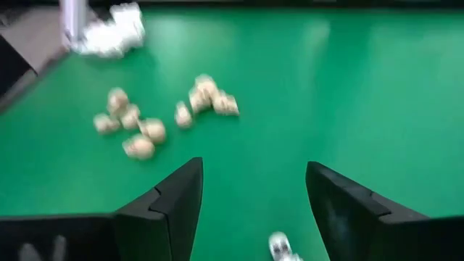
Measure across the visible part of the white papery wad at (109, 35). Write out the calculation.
Actual span ≈ 8.5 cm
Edge pixels: (79, 53), (141, 17)
Span in pixels = √((141 − 79)² + (53 − 17)²) = 72 px
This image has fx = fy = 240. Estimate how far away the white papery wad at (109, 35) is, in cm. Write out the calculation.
Distance from the camera = focal length × actual span / span in pixels = 240 × 8.5 / 72 = 28.3 cm
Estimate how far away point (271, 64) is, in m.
0.249
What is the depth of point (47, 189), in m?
0.184
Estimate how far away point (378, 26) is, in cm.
27.0
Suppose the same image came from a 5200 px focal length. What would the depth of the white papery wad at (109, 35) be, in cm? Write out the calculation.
Distance from the camera = focal length × actual span / span in pixels = 5200 × 8.5 / 72 = 613.9 cm
